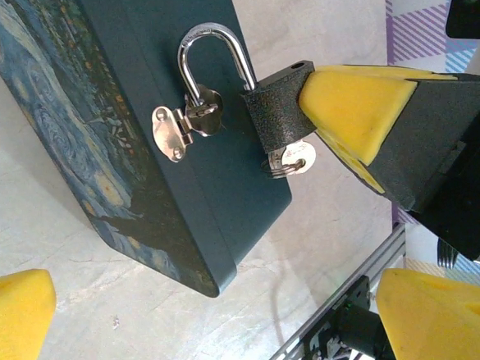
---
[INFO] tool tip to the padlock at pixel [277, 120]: 72mm
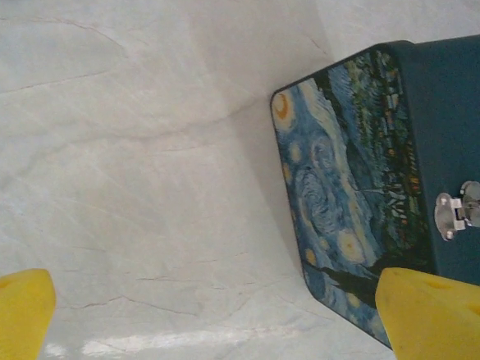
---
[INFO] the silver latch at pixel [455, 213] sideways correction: 114mm right
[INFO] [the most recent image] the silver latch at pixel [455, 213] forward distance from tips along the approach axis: 57mm
